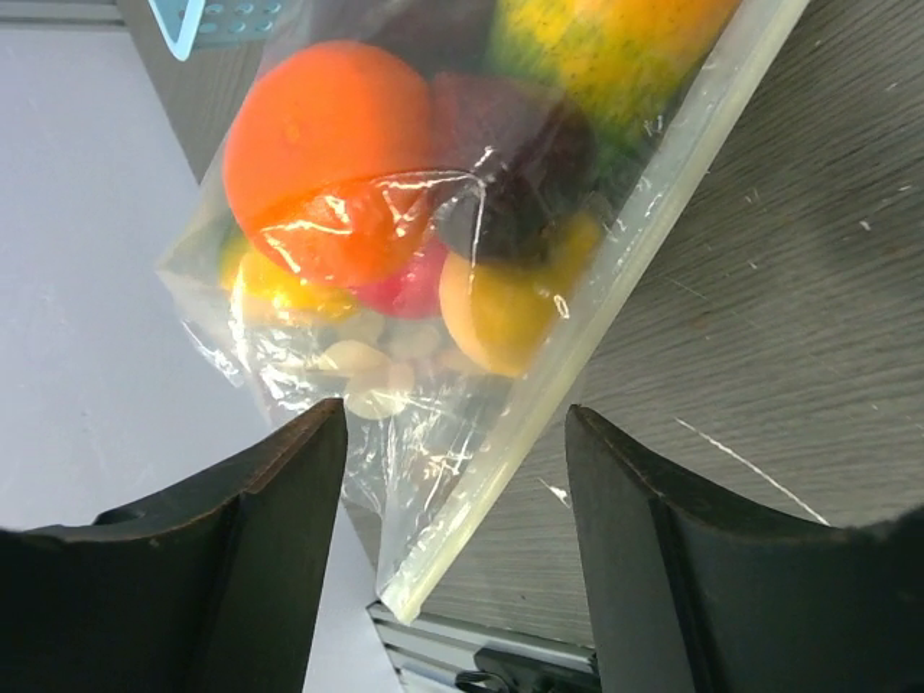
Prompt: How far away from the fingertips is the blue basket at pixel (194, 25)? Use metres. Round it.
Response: about 0.24 metres

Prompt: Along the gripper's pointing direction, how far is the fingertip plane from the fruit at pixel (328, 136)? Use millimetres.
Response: about 65 millimetres

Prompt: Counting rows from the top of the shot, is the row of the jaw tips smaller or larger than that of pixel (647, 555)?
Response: smaller

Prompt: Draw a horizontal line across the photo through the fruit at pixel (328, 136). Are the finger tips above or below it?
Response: below

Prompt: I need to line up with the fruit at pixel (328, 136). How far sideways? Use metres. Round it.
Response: 0.04 metres left

